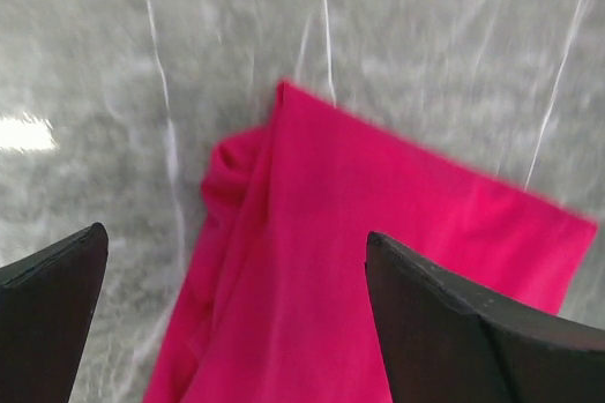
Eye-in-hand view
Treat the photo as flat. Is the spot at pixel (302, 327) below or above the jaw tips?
The spot at pixel (302, 327) appears below the jaw tips in the photo.
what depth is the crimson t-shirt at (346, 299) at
The crimson t-shirt at (346, 299) sits about 10.0 inches away.
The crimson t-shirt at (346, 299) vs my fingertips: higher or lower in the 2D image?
In the 2D image, the crimson t-shirt at (346, 299) appears lower than the fingertips.
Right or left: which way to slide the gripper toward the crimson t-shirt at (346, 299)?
It's right for the crimson t-shirt at (346, 299).
